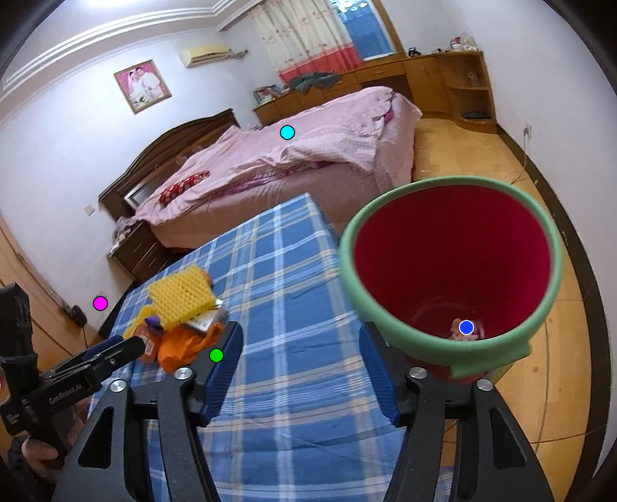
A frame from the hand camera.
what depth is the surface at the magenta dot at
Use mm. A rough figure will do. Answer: 1564
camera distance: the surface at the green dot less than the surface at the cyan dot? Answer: Yes
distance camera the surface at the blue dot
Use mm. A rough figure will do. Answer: 324
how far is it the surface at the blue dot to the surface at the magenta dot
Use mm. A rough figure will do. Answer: 2462
